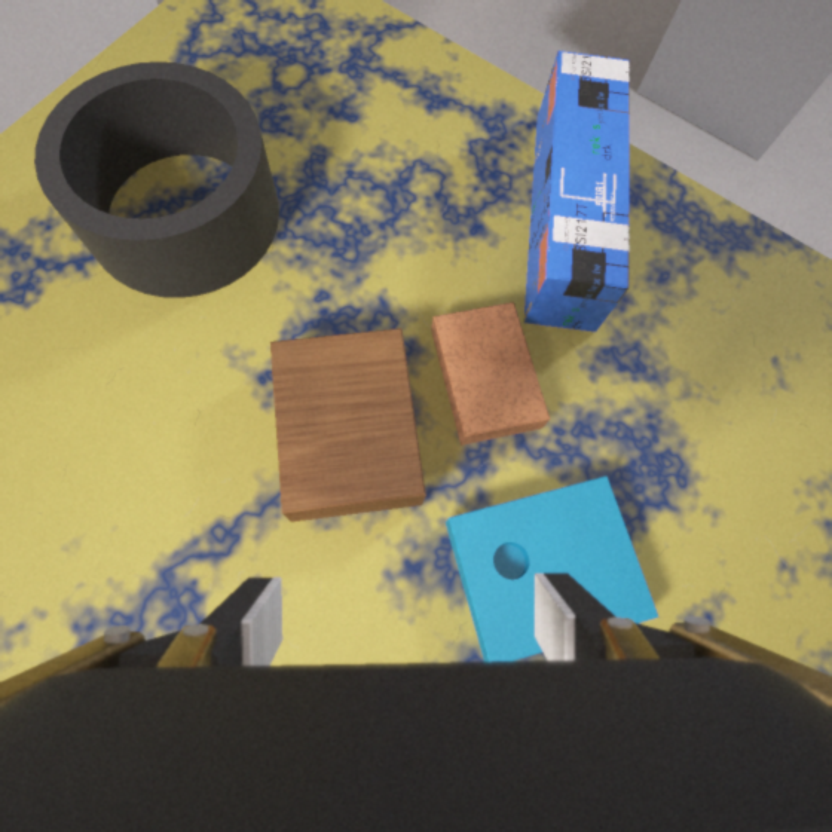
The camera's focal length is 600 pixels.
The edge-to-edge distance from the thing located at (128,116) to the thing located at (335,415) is 5.0 cm.
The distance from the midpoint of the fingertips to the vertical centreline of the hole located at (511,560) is 4.9 cm.
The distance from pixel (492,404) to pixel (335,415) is 7.0 cm.
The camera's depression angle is 71 deg.
